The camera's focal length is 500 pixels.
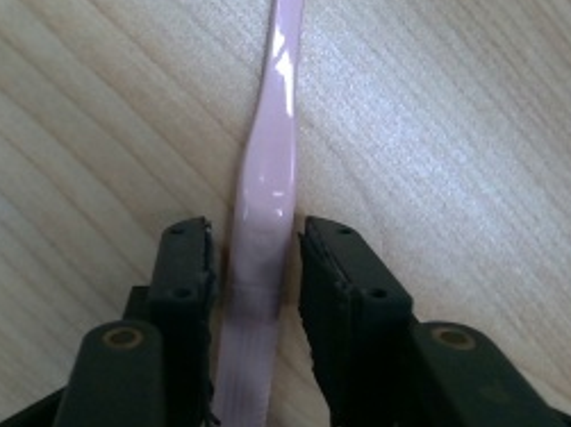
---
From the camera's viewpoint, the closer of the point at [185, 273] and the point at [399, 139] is the point at [185, 273].
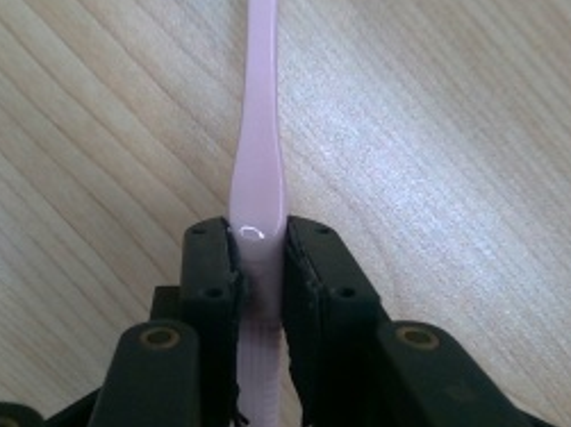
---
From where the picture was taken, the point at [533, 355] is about 5.8 inches away.
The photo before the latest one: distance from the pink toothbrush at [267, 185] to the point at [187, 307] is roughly 1.8 inches
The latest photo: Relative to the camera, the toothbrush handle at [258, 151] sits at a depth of 3.9 inches.
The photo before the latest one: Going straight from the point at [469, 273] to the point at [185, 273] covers 2.9 inches.
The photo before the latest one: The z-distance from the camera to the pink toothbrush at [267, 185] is 4.3 inches.
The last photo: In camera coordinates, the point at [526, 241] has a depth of 5.7 inches.
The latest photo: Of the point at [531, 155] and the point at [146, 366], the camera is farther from the point at [531, 155].
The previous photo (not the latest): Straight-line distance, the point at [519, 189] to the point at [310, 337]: 2.5 inches.
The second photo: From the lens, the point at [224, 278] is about 3.1 inches away.
